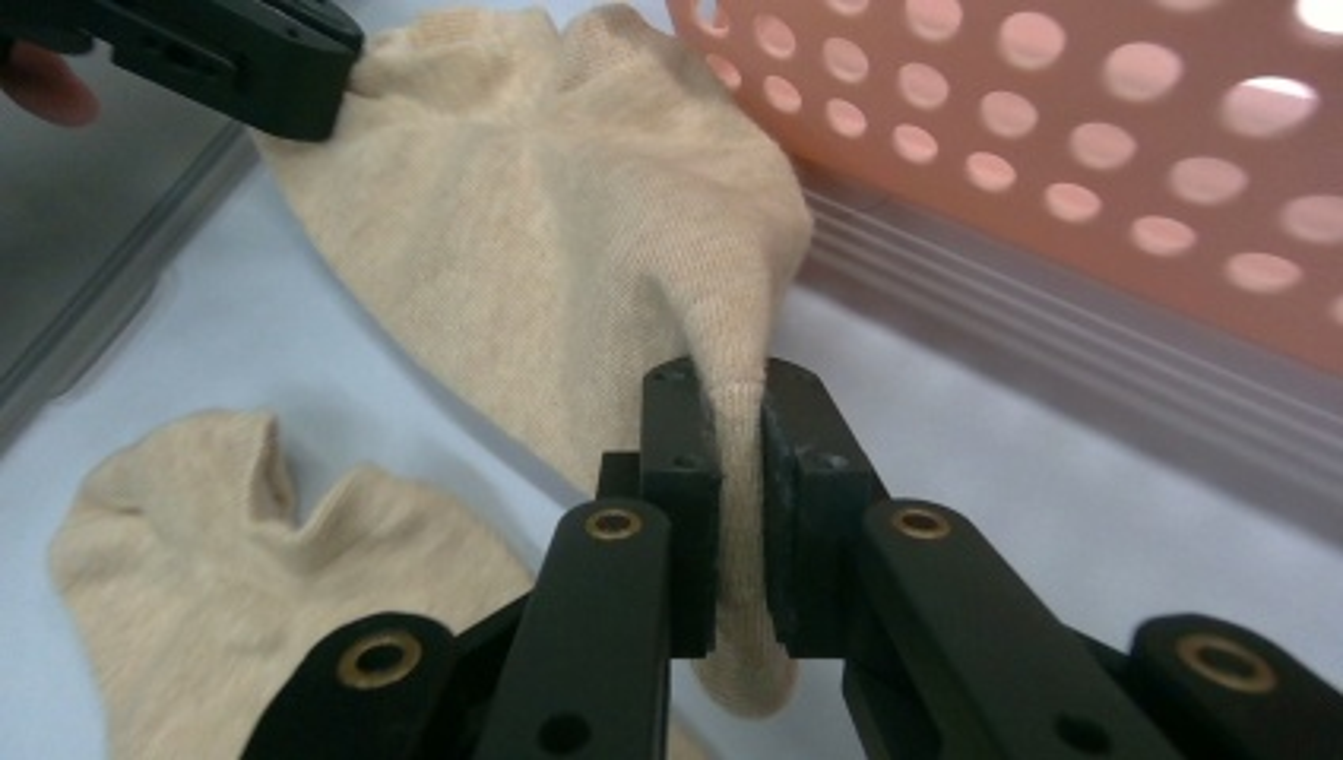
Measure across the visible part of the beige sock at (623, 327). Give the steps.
Physical span ≈ 6.9 cm
Opposite edges: (507, 431), (793, 176)
Apparent span = √((793 - 507)² + (431 - 176)²) = 383 px
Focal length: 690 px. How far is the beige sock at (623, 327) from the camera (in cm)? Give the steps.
Distance = focal length × physical span / apparent span = 690 × 6.9 / 383 = 12.4 cm
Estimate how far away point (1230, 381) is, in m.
0.127
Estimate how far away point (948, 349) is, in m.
0.141
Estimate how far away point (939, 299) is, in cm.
14.5
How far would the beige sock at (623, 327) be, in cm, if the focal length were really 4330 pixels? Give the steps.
Distance = focal length × physical span / apparent span = 4330 × 6.9 / 383 = 78.0 cm
